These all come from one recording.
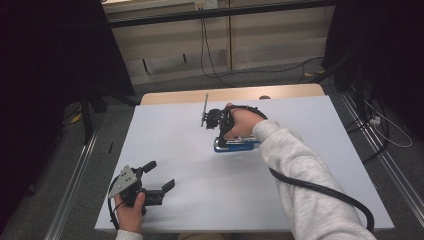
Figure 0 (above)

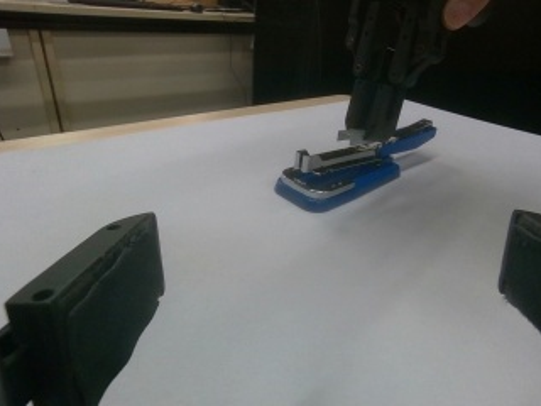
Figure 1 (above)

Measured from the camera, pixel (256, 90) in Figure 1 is 1.610 metres away.
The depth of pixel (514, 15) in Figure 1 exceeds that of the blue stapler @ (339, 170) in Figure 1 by 0.445 metres.
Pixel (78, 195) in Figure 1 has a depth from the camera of 0.299 metres.
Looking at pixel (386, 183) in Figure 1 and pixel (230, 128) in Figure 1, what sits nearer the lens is pixel (386, 183) in Figure 1.
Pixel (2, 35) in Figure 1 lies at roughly 1.206 metres from the camera.
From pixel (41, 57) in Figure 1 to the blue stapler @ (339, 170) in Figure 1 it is 1.351 metres.
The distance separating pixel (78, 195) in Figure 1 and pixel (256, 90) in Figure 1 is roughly 1.401 metres.
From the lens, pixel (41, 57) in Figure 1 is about 1.279 metres away.
